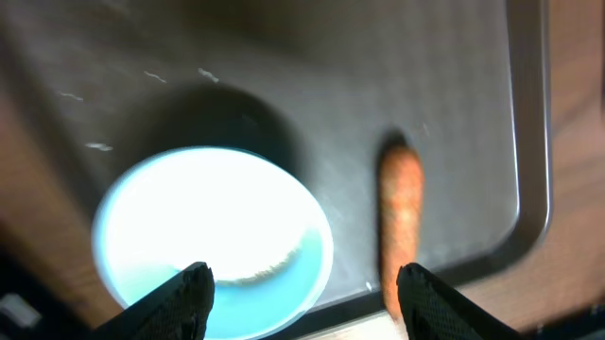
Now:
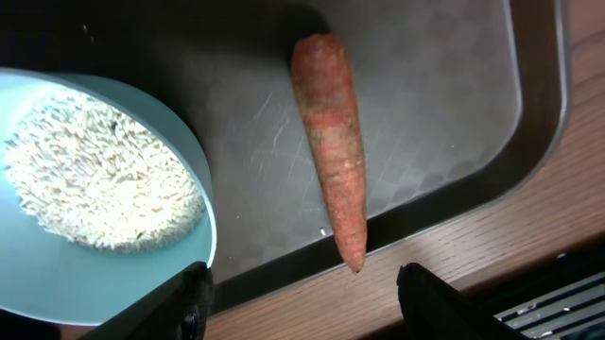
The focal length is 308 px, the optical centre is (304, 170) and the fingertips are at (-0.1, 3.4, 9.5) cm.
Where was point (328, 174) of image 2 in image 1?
[394, 240]
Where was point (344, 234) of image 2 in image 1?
[393, 286]
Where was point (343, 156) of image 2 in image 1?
[408, 229]
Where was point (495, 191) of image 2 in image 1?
[499, 266]
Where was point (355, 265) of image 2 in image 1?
[396, 313]
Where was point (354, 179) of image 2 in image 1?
[410, 246]
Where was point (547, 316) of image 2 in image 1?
out of view
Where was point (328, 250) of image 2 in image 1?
[370, 301]
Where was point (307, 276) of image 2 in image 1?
[345, 321]
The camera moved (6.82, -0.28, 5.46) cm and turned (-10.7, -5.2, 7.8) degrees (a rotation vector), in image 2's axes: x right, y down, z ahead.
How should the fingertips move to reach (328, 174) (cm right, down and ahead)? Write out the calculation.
Match in image 1: (394, 240)
Lens distortion: small
Corrected for the turn = (394, 240) rotated by (10.7, 5.2, -7.8) degrees = (428, 168)
Disparity in x = 428 - 328 = 100 px
Pixels from centre = 428 - 304 = 124 px
Depth = (focal length · move right - pixels from centre · move ahead) / disparity = (308 · 6.82 - 124 · 5.46) / 100 = (2100.56 - 677.04) / 100 = 1423.52 / 100 = 14.2 cm
Right of the camera = (x - centre x) · depth / focal length = (328 - 304) · 14.2 / 308 = 1.1 cm
Down from the camera = (y - centre y) · depth / focal length = (174 - 170) · 14.2 / 308 = 0.2 cm
Offset = (right, down, depth) - fingertips = (1.1, 0.2, 14.2) - (-0.1, 3.4, 9.5) = (1.2, -3.2, 4.7) cm
Between the fingers? no
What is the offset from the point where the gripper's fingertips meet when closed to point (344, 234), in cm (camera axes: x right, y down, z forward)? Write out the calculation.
Match in image 1: (393, 286)
Lens distortion: small
Corrected for the turn = (393, 286) rotated by (10.7, 5.2, -7.8) degrees = (430, 212)
Disparity in x = 430 - 344 = 86 px
Pixels from centre = 430 - 304 = 126 px
Depth = (focal length · move right - pixels from centre · move ahead) / disparity = (308 · 6.82 - 126 · 5.46) / 86 = (2100.56 - 687.96) / 86 = 1412.6 / 86 = 16.4 cm
Right of the camera = (x - centre x) · depth / focal length = (344 - 304) · 16.4 / 308 = 2.1 cm
Down from the camera = (y - centre y) · depth / focal length = (234 - 170) · 16.4 / 308 = 3.4 cm
Offset = (right, down, depth) - fingertips = (2.1, 3.4, 16.4) - (-0.1, 3.4, 9.5) = (2.2, 0.0, 6.9) cm
Between the fingers? no
